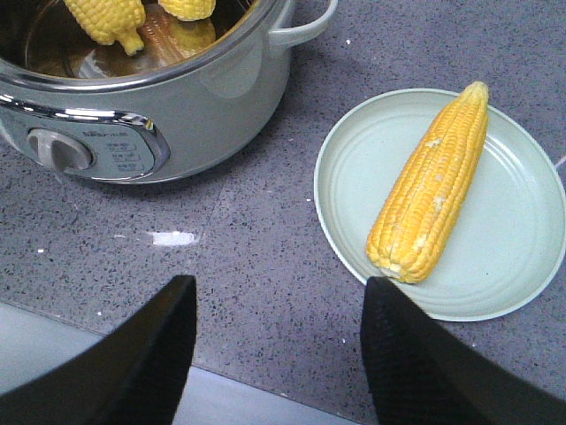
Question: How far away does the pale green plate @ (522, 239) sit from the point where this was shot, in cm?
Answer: 34.9 cm

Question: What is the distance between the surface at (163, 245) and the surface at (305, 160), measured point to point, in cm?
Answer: 14.1 cm

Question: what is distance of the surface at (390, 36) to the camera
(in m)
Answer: 0.454 m

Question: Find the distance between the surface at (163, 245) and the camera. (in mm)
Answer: 352 mm

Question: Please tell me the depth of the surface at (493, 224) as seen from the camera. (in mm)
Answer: 359 mm

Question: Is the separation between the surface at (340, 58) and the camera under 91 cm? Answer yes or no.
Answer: yes

